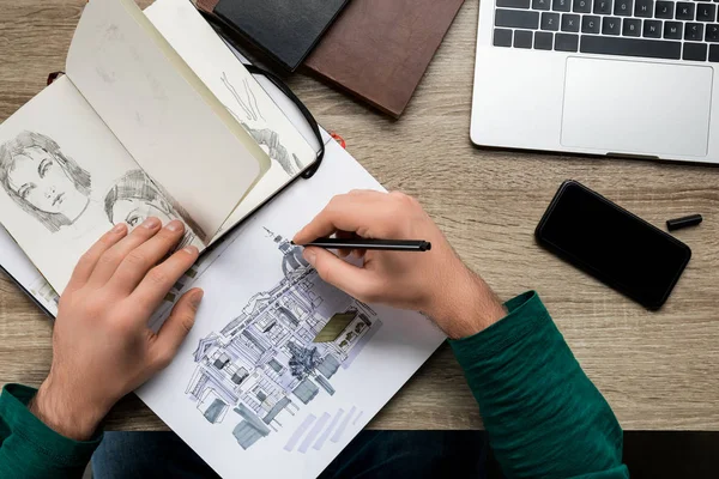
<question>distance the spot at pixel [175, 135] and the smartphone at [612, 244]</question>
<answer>41.8 centimeters.</answer>
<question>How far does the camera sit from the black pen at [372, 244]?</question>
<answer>87.9 centimeters.</answer>
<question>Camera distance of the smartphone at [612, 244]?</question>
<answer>98.0 centimeters.</answer>
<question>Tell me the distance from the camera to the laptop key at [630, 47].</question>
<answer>98.6 centimeters.</answer>
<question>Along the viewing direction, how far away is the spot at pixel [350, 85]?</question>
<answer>96.8 centimeters.</answer>
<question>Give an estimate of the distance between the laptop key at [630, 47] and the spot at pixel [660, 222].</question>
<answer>16.8 centimeters.</answer>
